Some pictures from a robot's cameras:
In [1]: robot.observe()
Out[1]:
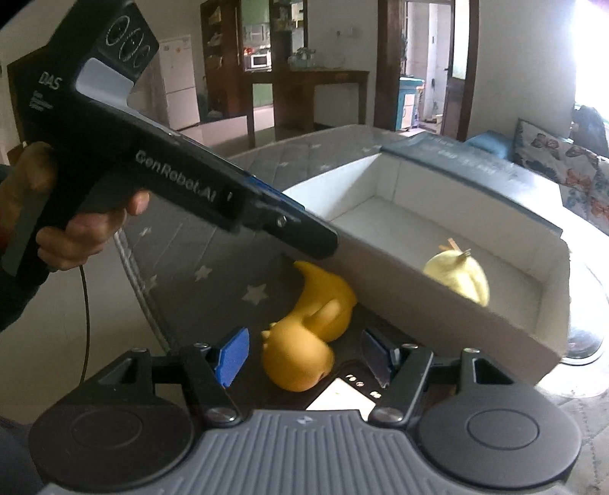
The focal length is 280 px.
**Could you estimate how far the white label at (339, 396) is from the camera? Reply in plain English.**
The depth of the white label at (339, 396) is 17.5 cm.

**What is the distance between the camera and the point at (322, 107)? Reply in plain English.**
The camera is separated from the point at (322, 107) by 258.7 cm.

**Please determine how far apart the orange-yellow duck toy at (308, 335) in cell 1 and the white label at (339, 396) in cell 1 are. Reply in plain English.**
Between the orange-yellow duck toy at (308, 335) in cell 1 and the white label at (339, 396) in cell 1, the distance is 5.9 cm.

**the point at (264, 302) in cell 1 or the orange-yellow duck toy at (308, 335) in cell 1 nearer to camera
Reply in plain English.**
Out of the point at (264, 302) in cell 1 and the orange-yellow duck toy at (308, 335) in cell 1, closest to the camera is the orange-yellow duck toy at (308, 335) in cell 1.

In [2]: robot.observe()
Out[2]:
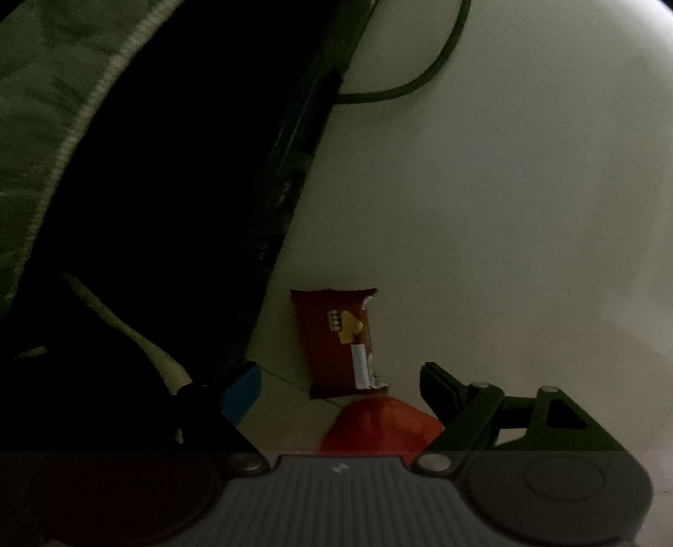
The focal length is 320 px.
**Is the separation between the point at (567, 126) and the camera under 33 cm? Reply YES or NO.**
YES

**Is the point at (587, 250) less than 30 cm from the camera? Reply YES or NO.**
YES

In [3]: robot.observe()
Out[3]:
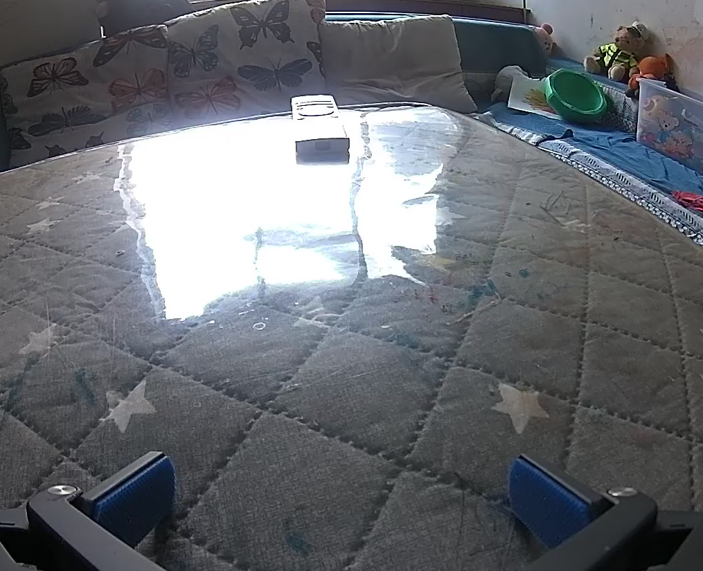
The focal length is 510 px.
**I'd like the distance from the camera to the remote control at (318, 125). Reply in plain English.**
From the viewpoint of this photo, the remote control at (318, 125) is 46.0 cm away.

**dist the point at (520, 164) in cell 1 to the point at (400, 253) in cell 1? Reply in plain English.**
The distance from the point at (520, 164) in cell 1 to the point at (400, 253) in cell 1 is 167.5 cm.

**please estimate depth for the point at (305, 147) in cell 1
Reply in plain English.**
The distance from the camera to the point at (305, 147) in cell 1 is 56.5 cm.

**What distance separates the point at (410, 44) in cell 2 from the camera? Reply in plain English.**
The image puts the point at (410, 44) in cell 2 at a depth of 14.8 cm.

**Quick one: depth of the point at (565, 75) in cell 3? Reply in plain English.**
The z-distance from the camera to the point at (565, 75) in cell 3 is 185.4 cm.

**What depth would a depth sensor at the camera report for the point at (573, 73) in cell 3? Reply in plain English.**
From the lens, the point at (573, 73) in cell 3 is about 184.4 cm away.

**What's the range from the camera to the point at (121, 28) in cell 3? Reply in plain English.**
The camera's distance to the point at (121, 28) in cell 3 comes out to 154.1 cm.

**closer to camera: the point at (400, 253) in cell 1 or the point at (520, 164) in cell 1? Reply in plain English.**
Between the point at (400, 253) in cell 1 and the point at (520, 164) in cell 1, the one that comes first in depth is the point at (400, 253) in cell 1.

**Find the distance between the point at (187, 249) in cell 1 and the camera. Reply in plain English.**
Seen from the camera, the point at (187, 249) in cell 1 lies at a depth of 30.4 cm.

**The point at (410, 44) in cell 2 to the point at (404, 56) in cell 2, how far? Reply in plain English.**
The distance of the point at (410, 44) in cell 2 from the point at (404, 56) in cell 2 is about 1.0 cm.

